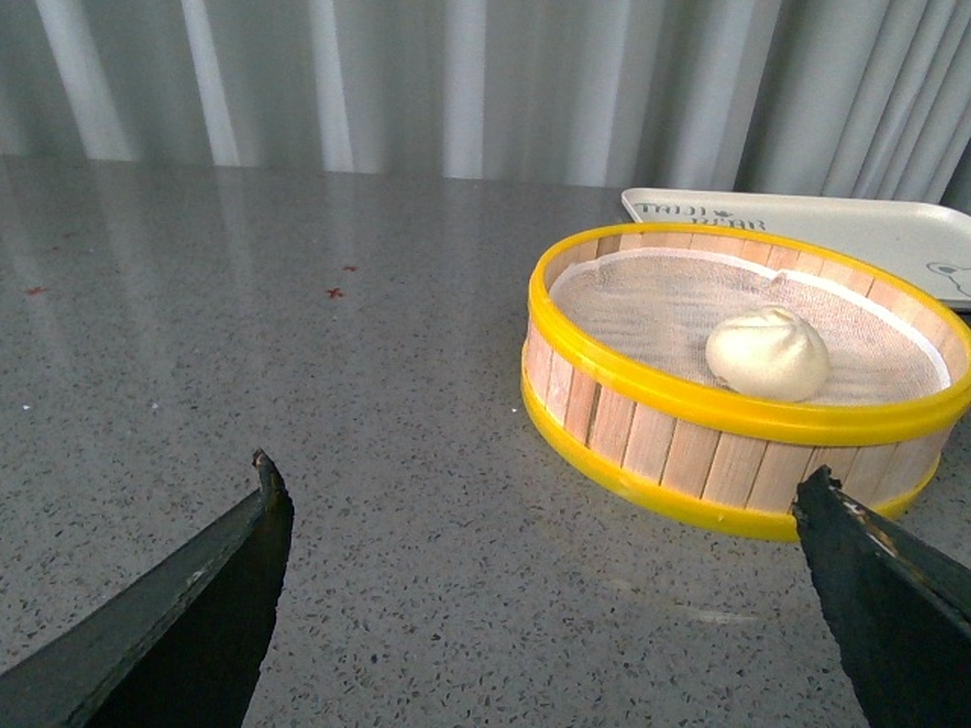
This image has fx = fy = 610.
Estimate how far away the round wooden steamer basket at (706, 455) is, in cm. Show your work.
Physical size ≈ 18.4 cm
Edge pixels: (529, 332), (948, 430)
Size in the image = √((948 - 529)² + (430 - 332)²) = 430 px
Distance from the camera = focal length · physical size / size in the image = 610 · 18.4 / 430 = 26.1 cm
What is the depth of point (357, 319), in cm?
41.3
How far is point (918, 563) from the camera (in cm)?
7.7
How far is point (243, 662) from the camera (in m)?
0.083
